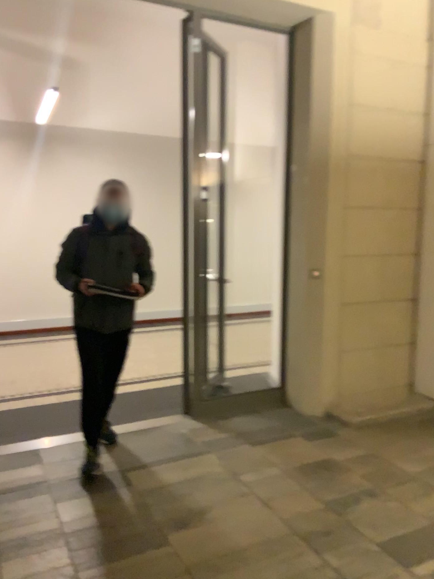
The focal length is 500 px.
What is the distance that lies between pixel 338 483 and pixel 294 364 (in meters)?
1.38

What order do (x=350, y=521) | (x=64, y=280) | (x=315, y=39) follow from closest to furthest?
(x=350, y=521) → (x=64, y=280) → (x=315, y=39)

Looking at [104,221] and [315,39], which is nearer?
[104,221]

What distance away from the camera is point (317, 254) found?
3.98 m

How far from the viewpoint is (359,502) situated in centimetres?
276

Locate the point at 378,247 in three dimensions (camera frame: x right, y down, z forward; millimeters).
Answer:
(1314, -342, 4035)

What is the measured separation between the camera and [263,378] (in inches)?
181

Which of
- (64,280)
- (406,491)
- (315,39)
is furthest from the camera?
(315,39)

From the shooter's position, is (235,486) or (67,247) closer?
(235,486)

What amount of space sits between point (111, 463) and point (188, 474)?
51 centimetres

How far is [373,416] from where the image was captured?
4.09 metres

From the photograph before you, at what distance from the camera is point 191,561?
2278 millimetres

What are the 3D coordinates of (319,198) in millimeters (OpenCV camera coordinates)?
(813, -720, 3910)

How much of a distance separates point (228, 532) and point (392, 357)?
2.35m

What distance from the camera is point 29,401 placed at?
4321 millimetres

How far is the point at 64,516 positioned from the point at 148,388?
2.03 meters

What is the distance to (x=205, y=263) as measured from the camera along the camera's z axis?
3.77m

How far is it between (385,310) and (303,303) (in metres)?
0.69

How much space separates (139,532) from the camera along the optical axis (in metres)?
2.48

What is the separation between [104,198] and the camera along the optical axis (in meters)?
3.14

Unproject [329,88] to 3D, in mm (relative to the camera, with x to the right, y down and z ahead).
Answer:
(852, -1526, 3749)

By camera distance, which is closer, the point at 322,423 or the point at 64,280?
the point at 64,280

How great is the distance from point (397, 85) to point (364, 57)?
382 mm
